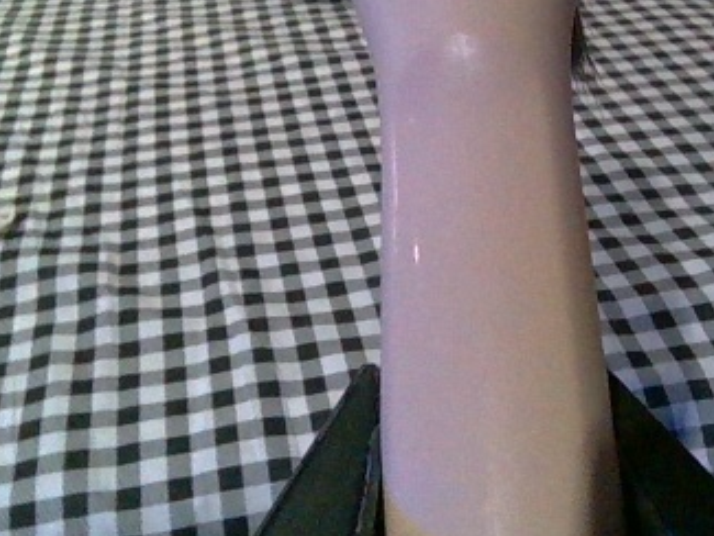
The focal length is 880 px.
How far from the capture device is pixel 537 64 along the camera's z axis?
9.5 cm

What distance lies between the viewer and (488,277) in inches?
3.36

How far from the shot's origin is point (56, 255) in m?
0.493

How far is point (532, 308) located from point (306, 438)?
1.047 feet

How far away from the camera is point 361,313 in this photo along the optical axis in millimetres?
448

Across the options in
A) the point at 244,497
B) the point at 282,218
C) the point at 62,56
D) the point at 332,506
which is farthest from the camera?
the point at 62,56

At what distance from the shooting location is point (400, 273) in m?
0.091

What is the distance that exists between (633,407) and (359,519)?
0.033 meters

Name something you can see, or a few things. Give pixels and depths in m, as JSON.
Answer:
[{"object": "white brush", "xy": [466, 60], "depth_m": 0.095}]

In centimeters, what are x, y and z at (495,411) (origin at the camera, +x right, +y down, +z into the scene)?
(1.3, 1.3, 8.1)

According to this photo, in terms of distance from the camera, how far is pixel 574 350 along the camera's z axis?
0.084 metres

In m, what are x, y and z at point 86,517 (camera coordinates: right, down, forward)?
(-0.111, 0.102, 0.374)

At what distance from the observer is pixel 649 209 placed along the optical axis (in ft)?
1.615

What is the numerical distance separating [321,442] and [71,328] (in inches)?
15.38

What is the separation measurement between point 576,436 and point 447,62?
1.66 inches

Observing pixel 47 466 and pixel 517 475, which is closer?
pixel 517 475

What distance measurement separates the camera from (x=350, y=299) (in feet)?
1.496

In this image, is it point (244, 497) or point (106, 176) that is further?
point (106, 176)
